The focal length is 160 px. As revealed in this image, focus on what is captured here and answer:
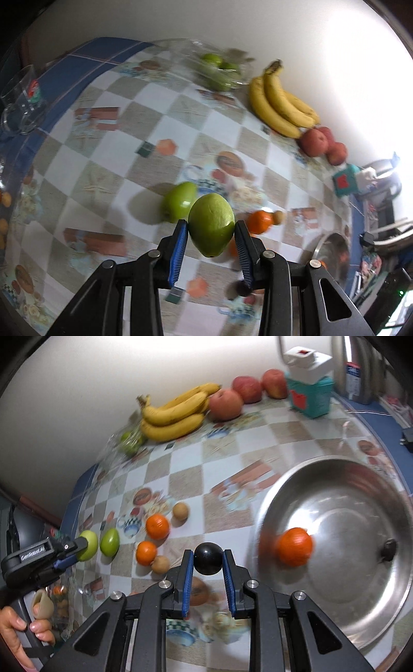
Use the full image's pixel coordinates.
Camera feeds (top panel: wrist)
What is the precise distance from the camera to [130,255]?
0.162m

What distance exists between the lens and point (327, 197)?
33.3 cm

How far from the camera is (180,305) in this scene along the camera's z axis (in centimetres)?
15.8

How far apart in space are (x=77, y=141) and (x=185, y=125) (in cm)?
18.2

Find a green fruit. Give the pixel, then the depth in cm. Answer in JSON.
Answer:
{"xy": [211, 224], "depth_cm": 10.8}

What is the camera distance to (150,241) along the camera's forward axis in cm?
17.7

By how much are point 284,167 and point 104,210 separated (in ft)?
1.052

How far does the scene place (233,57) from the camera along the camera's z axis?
1.042 ft

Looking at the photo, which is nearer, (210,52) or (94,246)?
(94,246)

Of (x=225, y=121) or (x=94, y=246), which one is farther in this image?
(x=225, y=121)

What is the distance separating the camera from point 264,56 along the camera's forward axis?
0.965 ft

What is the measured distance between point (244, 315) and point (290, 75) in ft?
1.745

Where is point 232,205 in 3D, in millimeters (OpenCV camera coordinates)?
(34, 35, 232)

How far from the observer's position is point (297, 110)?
11.42 inches

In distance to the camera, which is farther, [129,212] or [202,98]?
[202,98]

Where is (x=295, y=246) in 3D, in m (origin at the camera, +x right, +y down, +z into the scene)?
(0.163, 0.121, 0.250)

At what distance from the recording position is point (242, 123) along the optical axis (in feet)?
0.961

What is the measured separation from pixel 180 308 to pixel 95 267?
12.1cm
